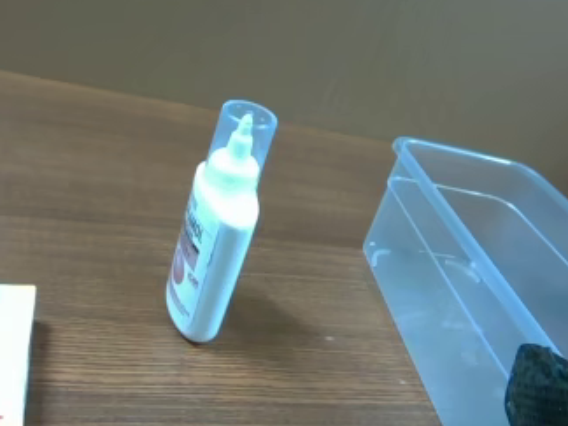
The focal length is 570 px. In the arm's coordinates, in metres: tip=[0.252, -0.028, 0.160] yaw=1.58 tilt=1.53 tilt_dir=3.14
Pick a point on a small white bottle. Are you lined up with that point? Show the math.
Small white bottle: pixel (223, 211)
Going straight down, the gripper lands: below the picture
Offset right in the picture: about 0.015 m
Offset up in the picture: about 0.176 m
Picture right, in the arm's axes = (cos(yaw), sin(yaw)) = (cos(1.58), sin(1.58)) = (-0.009, 1.000)
Picture up, in the arm's axes = (-sin(yaw), cos(yaw)) = (-1.000, -0.009)
Move = offset right * picture right + offset up * picture up = 0.015 * (-0.009, 1.000) + 0.176 * (-1.000, -0.009) = (-0.176, 0.013) m
New position = tip + move = (0.252, -0.028) + (-0.176, 0.013) = (0.076, -0.015) m
Distance to move = sqrt((-0.176)^2 + 0.013^2) = 0.176 m
Lined up (within 0.02 m)? 0.176 >= 0.02, so no
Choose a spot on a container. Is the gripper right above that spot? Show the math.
Container: pixel (484, 205)
Going straight down, the gripper lands: below the picture
Offset right in the picture: about 0.244 m
Offset up in the picture: about 0.333 m
Picture right, in the arm's axes = (cos(yaw), sin(yaw)) = (cos(1.58), sin(1.58)) = (-0.009, 1.000)
Picture up, in the arm's axes = (-sin(yaw), cos(yaw)) = (-1.000, -0.009)
Move = offset right * picture right + offset up * picture up = 0.244 * (-0.009, 1.000) + 0.333 * (-1.000, -0.009) = (-0.335, 0.241) m
New position = tip + move = (0.252, -0.028) + (-0.335, 0.241) = (-0.083, 0.213) m
Distance to move = sqrt((-0.335)^2 + 0.241^2) = 0.413 m
Lined up (within 0.02 m)? 0.413 >= 0.02, so no
